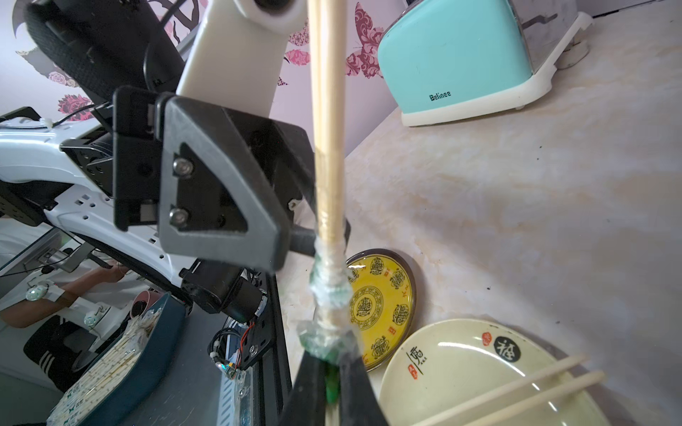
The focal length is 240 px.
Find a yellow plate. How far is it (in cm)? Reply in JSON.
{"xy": [382, 278], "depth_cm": 32.0}
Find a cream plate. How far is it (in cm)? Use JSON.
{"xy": [460, 357], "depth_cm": 20.8}
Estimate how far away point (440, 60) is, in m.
0.384
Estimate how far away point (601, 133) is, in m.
0.262
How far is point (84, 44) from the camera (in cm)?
14.1
